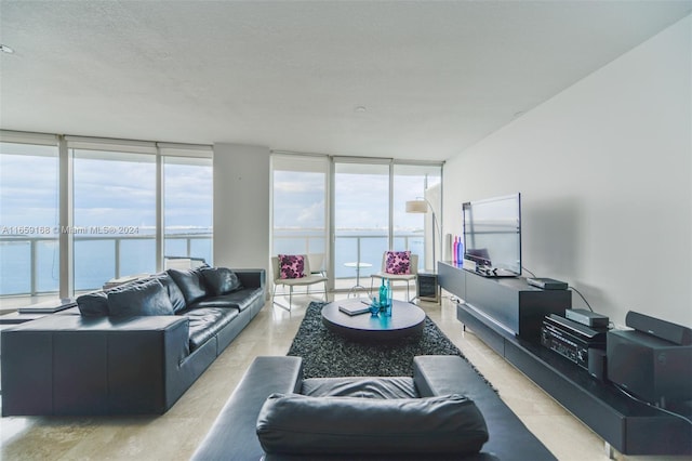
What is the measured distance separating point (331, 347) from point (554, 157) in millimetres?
2944

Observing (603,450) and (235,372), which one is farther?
(235,372)

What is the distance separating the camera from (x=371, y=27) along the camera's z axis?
1.77 metres

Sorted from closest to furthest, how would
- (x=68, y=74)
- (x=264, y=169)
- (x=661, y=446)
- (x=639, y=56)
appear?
1. (x=661, y=446)
2. (x=639, y=56)
3. (x=68, y=74)
4. (x=264, y=169)

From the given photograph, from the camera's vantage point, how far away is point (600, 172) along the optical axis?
2.25 metres

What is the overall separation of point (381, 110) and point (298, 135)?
136 centimetres

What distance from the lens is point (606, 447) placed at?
1482mm

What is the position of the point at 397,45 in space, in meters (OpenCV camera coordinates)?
(0.37, -1.33, 1.94)

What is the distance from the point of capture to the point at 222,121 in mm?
3426

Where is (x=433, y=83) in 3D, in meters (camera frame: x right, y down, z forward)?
(0.79, -1.33, 2.45)

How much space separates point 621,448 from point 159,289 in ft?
10.7

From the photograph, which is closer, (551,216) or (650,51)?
(650,51)

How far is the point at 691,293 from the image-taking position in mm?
1700

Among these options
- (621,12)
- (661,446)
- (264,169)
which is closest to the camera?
(661,446)

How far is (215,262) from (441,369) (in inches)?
156

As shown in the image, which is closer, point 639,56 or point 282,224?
point 639,56

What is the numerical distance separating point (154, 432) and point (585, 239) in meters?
3.55

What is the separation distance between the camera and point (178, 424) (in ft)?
5.53

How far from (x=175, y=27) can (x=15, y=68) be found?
1.73 metres

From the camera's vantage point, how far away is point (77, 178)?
163 inches

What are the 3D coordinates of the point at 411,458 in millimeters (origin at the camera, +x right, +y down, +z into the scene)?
(160, 556, 659)

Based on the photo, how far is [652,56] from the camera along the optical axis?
1882 mm

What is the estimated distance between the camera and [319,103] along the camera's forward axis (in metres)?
2.85
